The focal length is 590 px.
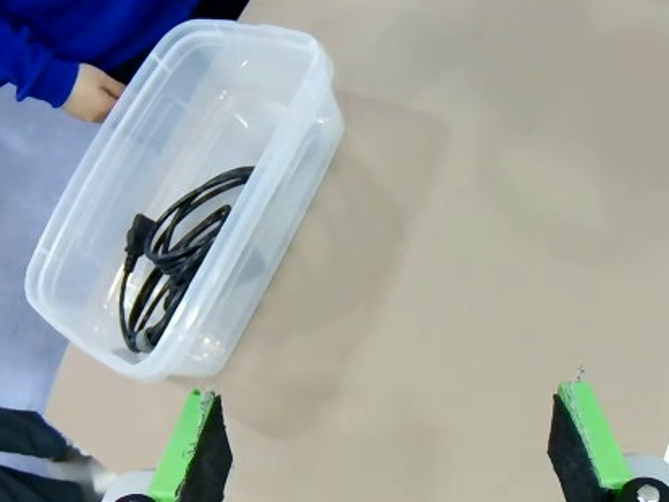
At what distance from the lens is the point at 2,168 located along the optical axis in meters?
2.319

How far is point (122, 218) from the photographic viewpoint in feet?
1.961

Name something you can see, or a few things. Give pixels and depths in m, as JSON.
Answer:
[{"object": "bin", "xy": [280, 63], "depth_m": 0.545}]

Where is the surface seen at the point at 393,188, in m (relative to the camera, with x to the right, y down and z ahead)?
(0.055, -0.059, 0.545)

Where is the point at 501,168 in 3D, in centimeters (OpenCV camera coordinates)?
(15.1, -7.5, 51.2)

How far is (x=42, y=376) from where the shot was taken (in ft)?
5.939

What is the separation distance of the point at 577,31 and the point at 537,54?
5.2 centimetres

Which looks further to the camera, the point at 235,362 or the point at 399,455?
the point at 235,362

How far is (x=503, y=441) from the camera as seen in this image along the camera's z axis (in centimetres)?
42.8

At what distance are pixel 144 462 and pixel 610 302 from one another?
0.458 m

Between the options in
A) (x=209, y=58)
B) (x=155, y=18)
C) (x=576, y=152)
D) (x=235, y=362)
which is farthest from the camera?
(x=155, y=18)

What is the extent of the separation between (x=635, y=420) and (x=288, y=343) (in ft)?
1.003

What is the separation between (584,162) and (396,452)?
30.1cm

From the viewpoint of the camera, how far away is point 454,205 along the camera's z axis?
20.30 inches

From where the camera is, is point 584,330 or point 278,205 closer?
point 584,330

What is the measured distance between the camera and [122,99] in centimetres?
56.5

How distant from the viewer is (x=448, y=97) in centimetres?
55.9

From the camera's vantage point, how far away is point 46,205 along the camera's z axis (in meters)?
2.100
